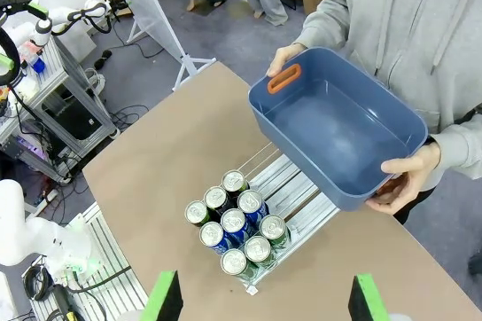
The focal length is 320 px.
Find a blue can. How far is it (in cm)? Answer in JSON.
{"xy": [252, 203], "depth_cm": 65.5}
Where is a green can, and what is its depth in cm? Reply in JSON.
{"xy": [236, 265], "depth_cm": 61.0}
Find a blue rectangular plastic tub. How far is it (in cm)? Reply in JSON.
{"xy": [338, 123], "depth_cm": 59.9}
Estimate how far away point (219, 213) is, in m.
0.704
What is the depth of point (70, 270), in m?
0.918
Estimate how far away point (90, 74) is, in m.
2.396
